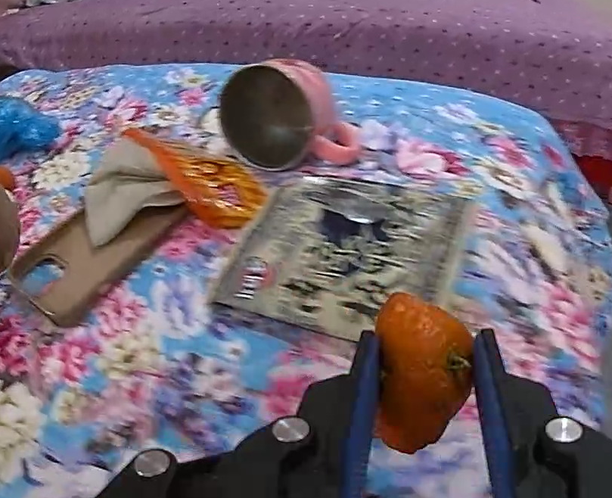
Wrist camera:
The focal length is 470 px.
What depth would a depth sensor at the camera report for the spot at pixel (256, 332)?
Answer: 21.9cm
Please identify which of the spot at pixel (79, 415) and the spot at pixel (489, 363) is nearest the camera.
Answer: the spot at pixel (489, 363)
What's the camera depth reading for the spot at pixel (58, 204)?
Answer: 32.0cm
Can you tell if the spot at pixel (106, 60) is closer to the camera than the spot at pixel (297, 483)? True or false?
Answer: false
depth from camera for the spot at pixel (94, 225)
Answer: 27.8cm
